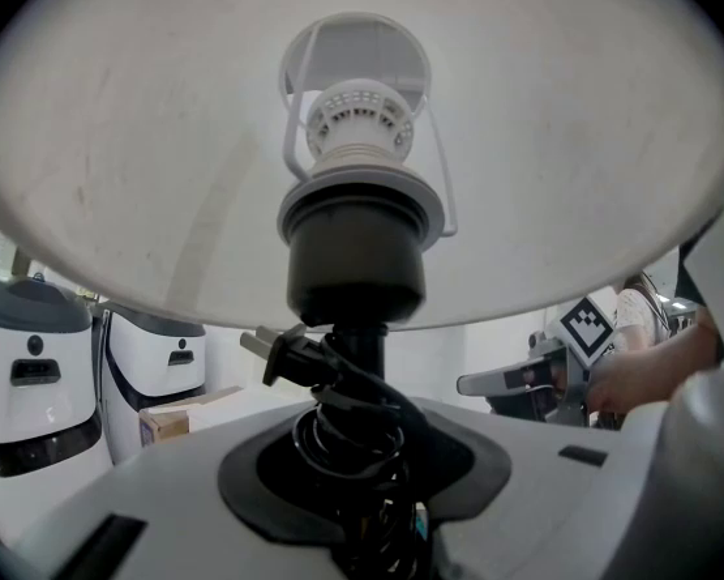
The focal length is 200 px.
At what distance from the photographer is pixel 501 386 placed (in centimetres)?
18.4

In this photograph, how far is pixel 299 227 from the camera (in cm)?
10.1

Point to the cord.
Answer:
(354, 431)

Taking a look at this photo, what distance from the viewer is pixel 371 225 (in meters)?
0.09

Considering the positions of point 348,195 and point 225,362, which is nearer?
point 348,195

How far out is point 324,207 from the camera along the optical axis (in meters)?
0.10

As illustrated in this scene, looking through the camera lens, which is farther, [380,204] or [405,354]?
[405,354]

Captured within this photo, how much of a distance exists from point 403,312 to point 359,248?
0.04 metres

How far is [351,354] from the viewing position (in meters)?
0.09

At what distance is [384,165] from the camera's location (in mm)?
89

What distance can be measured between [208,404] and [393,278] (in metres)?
0.86

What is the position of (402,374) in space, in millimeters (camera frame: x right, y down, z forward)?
(226, 468, 1023)

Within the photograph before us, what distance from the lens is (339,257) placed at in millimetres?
86

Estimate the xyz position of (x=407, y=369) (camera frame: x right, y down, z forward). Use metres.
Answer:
(0.256, 0.440, 1.029)

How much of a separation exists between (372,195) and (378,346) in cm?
7.4

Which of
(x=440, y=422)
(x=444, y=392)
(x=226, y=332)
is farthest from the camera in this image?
(x=226, y=332)

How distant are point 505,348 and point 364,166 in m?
1.36

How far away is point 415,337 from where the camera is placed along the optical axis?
107.5 cm

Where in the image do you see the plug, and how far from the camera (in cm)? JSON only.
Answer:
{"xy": [286, 355], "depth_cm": 8.7}
